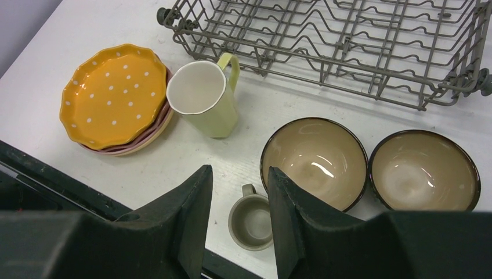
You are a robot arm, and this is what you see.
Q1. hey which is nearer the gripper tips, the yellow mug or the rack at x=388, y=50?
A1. The yellow mug

